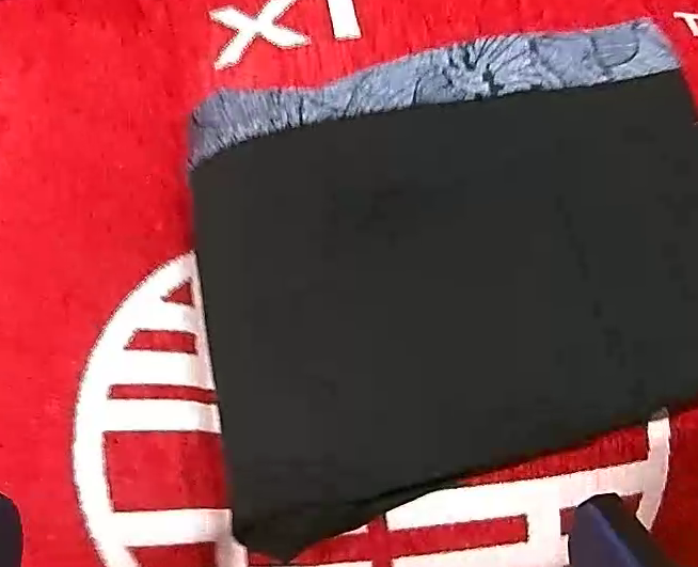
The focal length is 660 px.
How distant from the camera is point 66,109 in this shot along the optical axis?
1.233 feet

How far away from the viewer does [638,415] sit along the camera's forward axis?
0.847 feet

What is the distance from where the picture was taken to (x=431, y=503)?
30.5 centimetres

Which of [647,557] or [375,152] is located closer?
[647,557]

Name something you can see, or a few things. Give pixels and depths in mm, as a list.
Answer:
- black pants (485, 302): 269 mm

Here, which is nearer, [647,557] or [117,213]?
[647,557]

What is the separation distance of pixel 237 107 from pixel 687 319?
23.1 cm

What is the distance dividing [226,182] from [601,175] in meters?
0.172

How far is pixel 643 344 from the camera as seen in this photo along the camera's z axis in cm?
26.3

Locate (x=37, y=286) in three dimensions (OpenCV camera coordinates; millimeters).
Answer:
(-167, 1, 327)

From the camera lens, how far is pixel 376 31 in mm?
408

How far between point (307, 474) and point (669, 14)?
17.26 inches

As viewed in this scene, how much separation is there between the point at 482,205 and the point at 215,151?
12.4cm

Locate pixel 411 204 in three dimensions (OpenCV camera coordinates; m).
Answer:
(0.027, -0.034, 0.283)

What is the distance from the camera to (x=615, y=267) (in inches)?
10.79

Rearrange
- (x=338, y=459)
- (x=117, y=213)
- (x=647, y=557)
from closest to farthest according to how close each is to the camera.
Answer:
(x=647, y=557) → (x=338, y=459) → (x=117, y=213)

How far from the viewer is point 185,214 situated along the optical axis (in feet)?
1.204

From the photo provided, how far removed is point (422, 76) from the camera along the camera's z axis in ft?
0.994
